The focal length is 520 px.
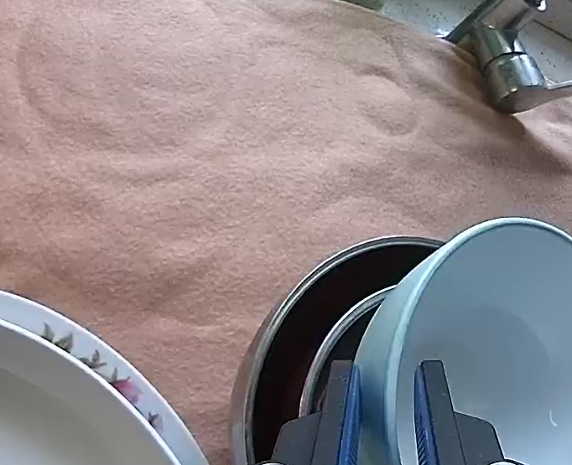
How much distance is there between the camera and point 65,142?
0.742ft

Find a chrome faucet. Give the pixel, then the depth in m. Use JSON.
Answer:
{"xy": [510, 74], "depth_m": 0.328}

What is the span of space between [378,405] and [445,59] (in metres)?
0.305

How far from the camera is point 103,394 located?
0.147 meters

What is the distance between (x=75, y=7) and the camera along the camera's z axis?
25.2cm

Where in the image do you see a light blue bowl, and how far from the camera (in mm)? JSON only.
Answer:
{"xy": [516, 324], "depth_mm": 163}

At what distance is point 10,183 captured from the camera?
0.207 metres

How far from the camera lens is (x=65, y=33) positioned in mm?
243

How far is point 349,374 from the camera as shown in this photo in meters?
0.114

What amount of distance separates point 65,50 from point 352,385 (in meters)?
0.224

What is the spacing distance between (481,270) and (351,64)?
20.4cm

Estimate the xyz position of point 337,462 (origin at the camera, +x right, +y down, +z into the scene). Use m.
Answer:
(0.008, 0.041, 0.085)

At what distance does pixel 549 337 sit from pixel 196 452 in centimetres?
13.6

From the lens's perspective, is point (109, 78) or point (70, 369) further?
point (109, 78)

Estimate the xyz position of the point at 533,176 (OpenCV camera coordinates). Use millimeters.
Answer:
(179, -42, 345)

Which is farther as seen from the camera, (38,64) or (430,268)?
(38,64)

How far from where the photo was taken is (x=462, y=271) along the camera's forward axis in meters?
0.150

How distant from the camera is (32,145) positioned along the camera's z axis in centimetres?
21.8

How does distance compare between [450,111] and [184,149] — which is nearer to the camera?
[184,149]

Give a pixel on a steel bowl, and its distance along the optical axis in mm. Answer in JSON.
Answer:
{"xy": [298, 316], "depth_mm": 163}

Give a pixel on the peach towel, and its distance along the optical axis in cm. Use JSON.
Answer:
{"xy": [105, 123], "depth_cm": 23.6}
